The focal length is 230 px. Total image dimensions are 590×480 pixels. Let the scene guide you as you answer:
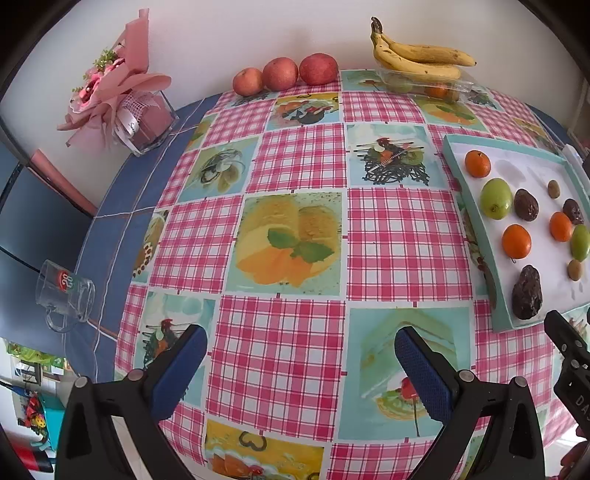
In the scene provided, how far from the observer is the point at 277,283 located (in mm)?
213

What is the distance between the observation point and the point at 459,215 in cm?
19.6

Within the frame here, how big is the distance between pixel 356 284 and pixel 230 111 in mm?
415

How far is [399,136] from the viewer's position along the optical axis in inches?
9.94

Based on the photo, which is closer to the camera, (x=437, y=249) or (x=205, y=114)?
(x=437, y=249)

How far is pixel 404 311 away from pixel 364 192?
132 mm

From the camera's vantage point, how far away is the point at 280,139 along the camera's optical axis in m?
0.298

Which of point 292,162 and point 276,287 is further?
point 292,162

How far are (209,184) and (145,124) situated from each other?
298 mm

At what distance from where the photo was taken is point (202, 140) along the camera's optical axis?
1.155 feet

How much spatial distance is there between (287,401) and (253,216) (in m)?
0.195

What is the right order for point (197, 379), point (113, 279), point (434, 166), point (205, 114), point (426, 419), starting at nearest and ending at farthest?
point (426, 419)
point (197, 379)
point (434, 166)
point (113, 279)
point (205, 114)

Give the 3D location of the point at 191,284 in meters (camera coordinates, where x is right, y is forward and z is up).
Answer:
(-0.122, 0.235, -0.028)

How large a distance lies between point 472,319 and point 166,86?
1.818 feet

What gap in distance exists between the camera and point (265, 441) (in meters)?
0.151

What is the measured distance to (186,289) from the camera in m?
0.235

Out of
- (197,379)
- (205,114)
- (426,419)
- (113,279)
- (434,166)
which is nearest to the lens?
(426,419)

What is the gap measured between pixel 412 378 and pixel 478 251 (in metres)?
0.173

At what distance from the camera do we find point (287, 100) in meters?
0.341

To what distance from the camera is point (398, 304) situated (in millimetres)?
180

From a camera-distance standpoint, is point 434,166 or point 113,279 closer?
point 434,166

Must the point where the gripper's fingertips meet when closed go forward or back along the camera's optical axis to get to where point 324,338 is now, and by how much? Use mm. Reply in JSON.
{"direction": "forward", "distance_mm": 52}

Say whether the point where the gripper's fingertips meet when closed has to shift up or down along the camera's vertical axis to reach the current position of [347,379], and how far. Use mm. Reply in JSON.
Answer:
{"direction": "down", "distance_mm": 63}

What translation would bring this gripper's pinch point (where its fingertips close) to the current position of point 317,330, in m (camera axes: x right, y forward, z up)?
(0.016, 0.056, -0.026)

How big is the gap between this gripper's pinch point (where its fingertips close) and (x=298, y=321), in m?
0.066

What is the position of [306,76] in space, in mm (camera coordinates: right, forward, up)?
(16, 336, 359)

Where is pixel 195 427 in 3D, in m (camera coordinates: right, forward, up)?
(-0.104, 0.166, -0.170)
